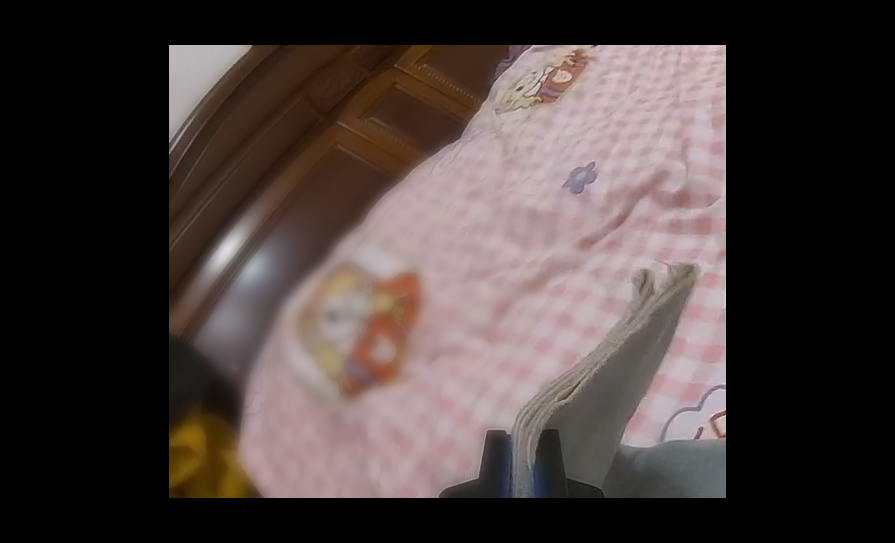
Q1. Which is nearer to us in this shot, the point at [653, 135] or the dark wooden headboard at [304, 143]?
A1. the point at [653, 135]

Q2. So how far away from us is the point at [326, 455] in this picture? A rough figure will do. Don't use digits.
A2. sixty-two centimetres

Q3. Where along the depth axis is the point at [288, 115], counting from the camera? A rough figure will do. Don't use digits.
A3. one hundred eighteen centimetres

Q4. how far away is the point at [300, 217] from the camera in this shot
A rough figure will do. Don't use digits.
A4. one hundred seven centimetres

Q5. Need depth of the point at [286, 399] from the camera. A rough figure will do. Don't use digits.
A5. sixty-nine centimetres

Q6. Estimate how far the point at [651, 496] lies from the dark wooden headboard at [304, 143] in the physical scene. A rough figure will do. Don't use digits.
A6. one hundred thirteen centimetres

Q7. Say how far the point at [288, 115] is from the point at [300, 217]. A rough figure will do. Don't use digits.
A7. thirty-one centimetres

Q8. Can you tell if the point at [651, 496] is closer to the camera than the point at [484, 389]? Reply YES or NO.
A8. YES

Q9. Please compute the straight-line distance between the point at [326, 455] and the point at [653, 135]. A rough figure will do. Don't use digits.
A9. fifty-nine centimetres

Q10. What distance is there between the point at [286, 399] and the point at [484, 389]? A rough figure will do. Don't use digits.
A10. thirty-seven centimetres

